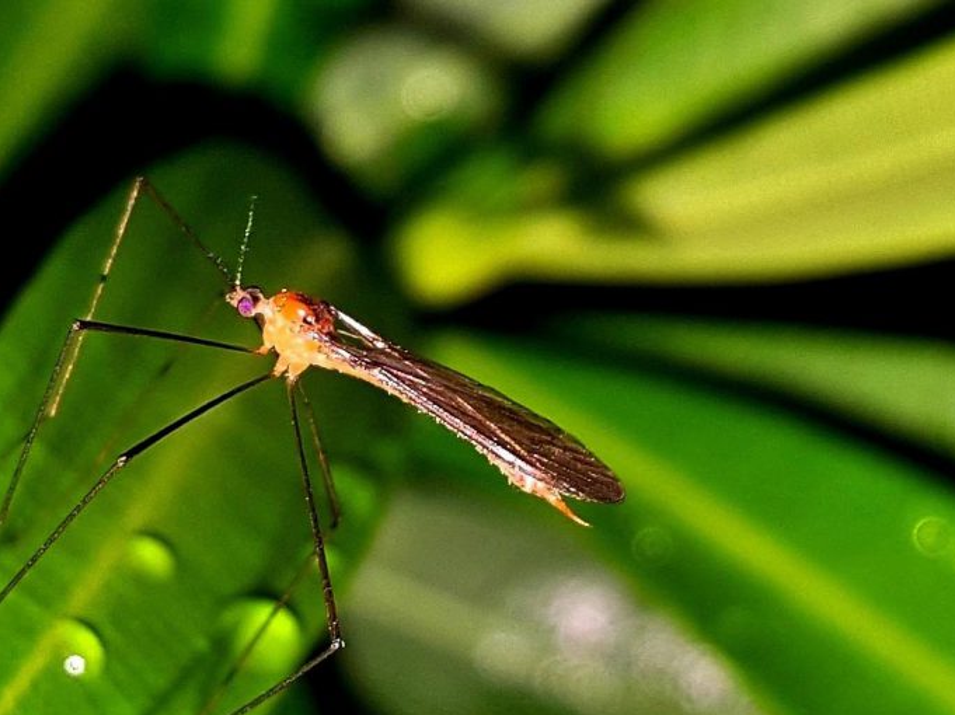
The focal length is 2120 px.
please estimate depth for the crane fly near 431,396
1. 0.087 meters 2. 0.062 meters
2.
